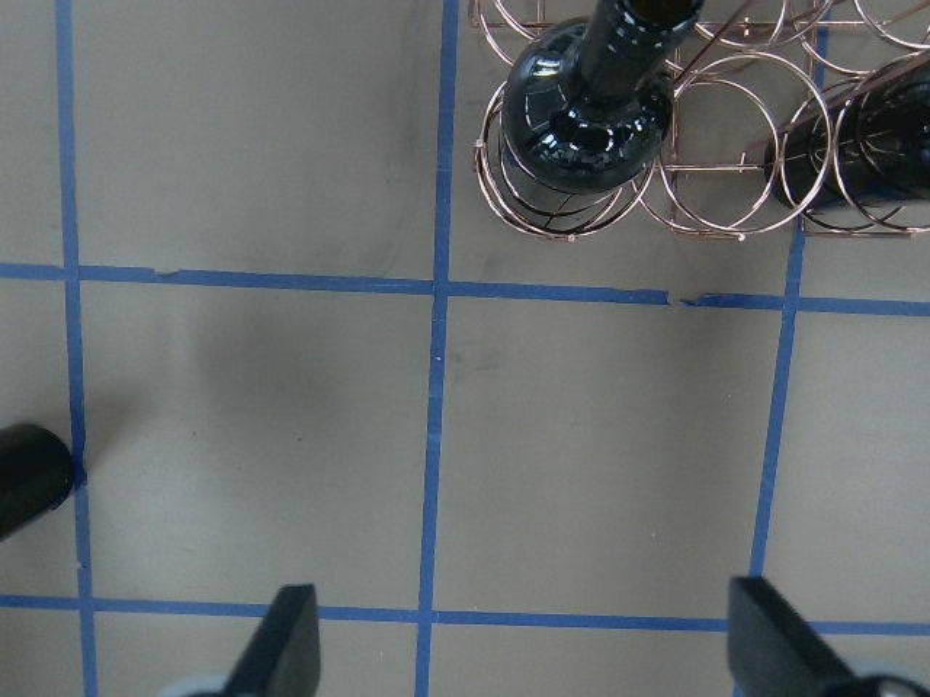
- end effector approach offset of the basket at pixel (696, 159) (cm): 29.1
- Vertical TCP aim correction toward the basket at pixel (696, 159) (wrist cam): up
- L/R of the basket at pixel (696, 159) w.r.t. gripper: right
